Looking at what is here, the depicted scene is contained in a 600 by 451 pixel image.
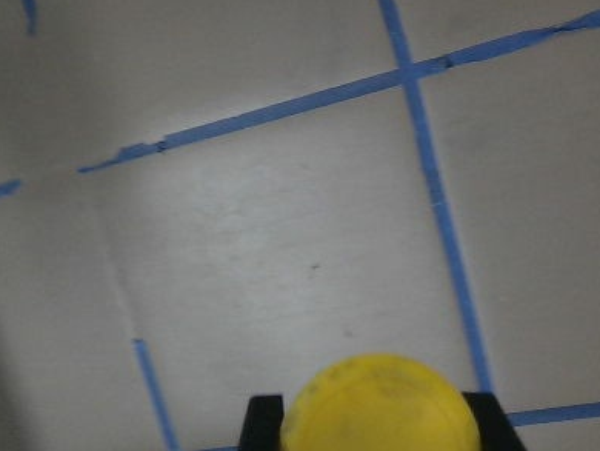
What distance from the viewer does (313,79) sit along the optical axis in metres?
0.451

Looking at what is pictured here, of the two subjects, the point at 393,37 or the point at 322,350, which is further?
the point at 322,350

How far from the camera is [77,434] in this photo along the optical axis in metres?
0.594

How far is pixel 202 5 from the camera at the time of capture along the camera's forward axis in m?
0.459

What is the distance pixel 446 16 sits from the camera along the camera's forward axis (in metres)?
0.415

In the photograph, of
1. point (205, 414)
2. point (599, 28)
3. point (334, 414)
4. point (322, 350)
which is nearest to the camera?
point (334, 414)

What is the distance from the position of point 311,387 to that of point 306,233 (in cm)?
33.9

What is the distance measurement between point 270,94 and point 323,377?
13.34 inches

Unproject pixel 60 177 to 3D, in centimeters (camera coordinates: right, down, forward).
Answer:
(-17.6, -3.5, 52.9)

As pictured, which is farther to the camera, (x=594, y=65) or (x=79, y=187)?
(x=79, y=187)

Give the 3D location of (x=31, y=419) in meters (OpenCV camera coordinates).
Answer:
(-0.220, 0.159, 0.604)

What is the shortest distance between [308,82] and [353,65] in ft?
0.103

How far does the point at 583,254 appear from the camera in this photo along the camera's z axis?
433 millimetres

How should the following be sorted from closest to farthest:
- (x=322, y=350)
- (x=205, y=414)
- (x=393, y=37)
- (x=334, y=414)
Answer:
1. (x=334, y=414)
2. (x=393, y=37)
3. (x=322, y=350)
4. (x=205, y=414)

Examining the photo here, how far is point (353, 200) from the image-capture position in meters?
0.467

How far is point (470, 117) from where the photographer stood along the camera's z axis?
42.9 cm

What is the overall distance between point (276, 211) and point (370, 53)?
125 mm

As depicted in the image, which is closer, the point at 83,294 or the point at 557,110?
the point at 557,110

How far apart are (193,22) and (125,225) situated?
0.515ft

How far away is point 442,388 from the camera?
0.142m

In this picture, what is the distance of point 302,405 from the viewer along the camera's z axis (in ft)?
0.470

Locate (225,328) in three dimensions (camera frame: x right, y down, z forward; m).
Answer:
(-0.054, 0.074, 0.524)

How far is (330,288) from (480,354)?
0.109 m
